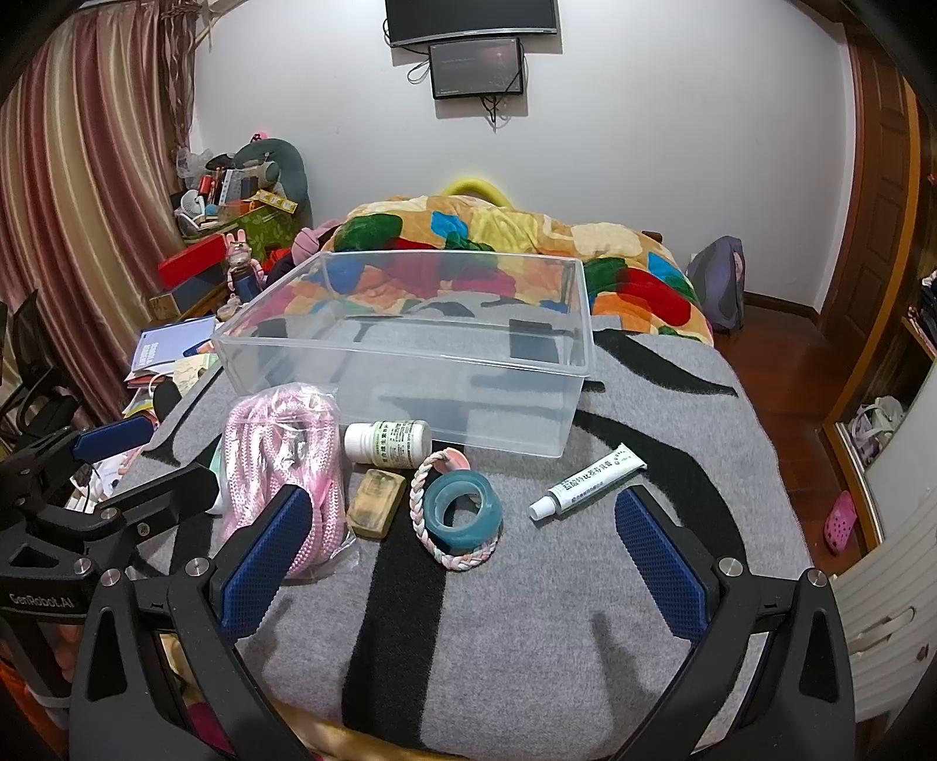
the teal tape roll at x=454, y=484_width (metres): 0.04
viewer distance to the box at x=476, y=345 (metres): 0.32
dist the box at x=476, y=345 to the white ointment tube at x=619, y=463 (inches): 7
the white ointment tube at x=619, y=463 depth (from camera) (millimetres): 197
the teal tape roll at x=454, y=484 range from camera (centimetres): 19
